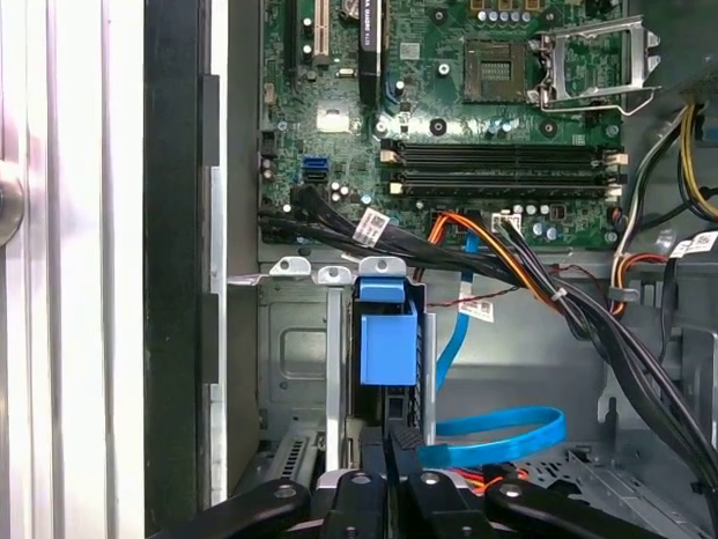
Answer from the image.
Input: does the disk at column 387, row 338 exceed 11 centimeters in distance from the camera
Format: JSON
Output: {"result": true}
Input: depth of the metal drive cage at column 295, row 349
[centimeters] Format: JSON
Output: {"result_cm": 32.8}
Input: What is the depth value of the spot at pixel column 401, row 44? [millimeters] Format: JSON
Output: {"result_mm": 311}
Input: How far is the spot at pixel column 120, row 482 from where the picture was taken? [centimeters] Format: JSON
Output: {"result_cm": 33.5}
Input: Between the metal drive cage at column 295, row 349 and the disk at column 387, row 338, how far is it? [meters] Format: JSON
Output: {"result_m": 0.169}
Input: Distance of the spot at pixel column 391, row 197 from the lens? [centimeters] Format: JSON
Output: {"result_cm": 30.9}
